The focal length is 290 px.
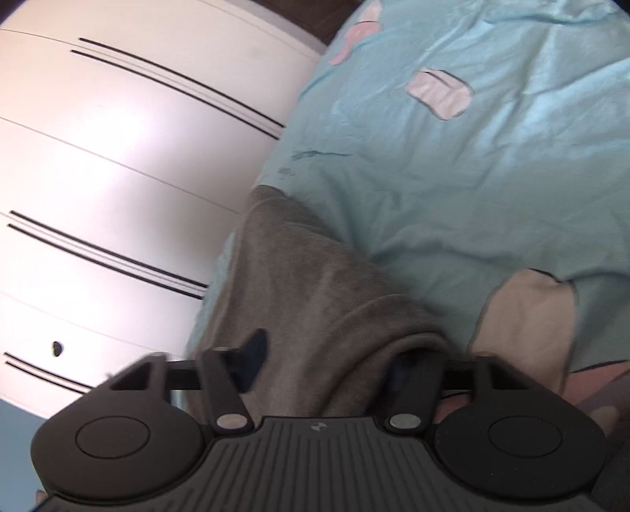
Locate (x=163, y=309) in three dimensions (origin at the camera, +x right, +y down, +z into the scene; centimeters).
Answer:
(-74.2, 19.8, 123.8)

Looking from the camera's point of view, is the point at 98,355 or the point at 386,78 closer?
the point at 386,78

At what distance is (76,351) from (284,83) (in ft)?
5.416

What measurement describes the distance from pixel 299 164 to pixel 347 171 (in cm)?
10.6

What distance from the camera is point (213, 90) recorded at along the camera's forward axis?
1.019 metres

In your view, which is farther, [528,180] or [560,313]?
[528,180]

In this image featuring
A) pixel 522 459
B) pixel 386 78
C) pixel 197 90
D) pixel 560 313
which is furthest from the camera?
pixel 197 90

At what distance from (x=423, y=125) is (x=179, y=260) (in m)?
1.238

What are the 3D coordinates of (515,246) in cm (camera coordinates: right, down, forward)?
(9.3, -1.0, 11.9)

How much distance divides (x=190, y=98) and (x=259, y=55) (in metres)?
0.362

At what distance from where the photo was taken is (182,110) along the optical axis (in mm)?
993

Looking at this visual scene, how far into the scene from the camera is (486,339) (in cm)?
11.9

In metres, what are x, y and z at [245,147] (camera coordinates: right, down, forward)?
(-0.332, -0.523, 1.179)

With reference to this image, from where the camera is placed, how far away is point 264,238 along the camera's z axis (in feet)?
0.797

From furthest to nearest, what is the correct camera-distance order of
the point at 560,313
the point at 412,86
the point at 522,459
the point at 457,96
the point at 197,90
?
the point at 197,90 → the point at 412,86 → the point at 457,96 → the point at 560,313 → the point at 522,459

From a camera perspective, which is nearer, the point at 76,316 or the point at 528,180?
the point at 528,180

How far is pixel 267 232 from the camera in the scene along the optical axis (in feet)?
0.801

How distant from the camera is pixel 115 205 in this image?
991 millimetres

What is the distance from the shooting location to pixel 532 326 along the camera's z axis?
0.098 metres

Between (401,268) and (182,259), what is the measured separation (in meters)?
1.232

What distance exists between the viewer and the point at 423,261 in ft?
0.555

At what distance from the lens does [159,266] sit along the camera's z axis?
3.841ft

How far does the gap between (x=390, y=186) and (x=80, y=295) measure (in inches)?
55.63
